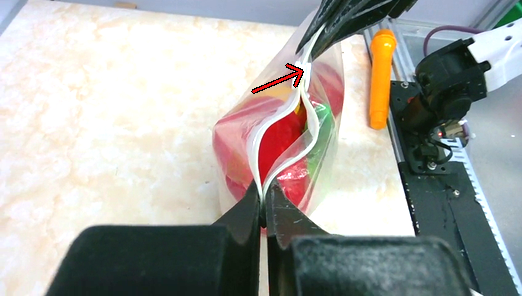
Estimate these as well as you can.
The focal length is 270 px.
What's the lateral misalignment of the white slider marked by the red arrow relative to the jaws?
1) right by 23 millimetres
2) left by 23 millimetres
1)
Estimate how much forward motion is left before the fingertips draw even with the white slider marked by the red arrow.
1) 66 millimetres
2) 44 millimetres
1)
